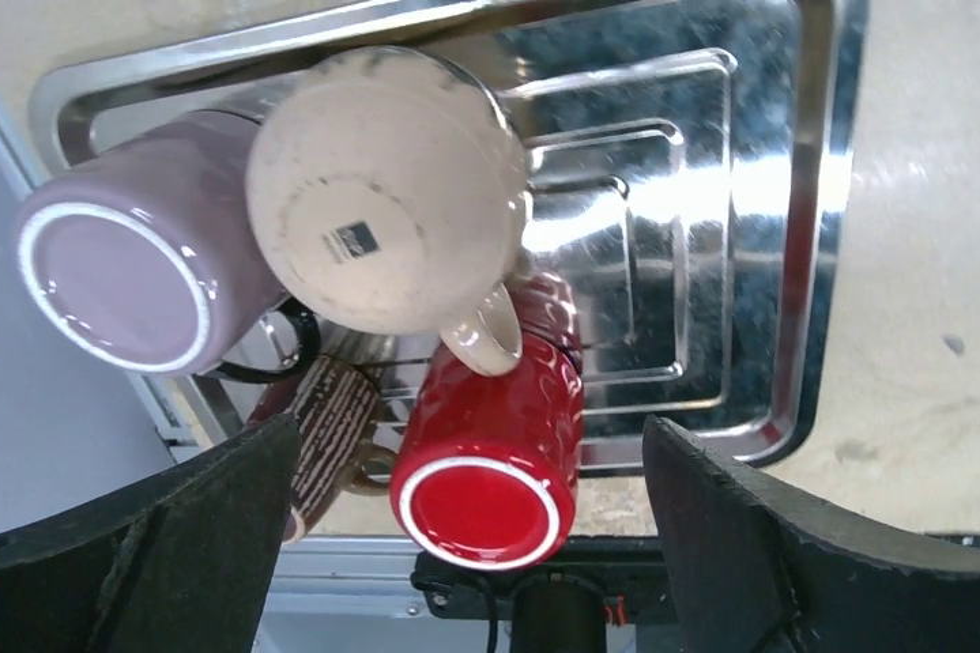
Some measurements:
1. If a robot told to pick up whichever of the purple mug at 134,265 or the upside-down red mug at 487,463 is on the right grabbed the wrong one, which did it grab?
the purple mug
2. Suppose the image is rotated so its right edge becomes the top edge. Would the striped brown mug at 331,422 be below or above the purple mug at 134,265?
above
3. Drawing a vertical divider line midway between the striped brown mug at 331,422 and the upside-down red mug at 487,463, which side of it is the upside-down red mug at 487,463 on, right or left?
right
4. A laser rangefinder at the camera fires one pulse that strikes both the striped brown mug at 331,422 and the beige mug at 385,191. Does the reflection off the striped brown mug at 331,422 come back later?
yes
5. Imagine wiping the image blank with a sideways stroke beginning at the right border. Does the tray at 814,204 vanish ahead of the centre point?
yes
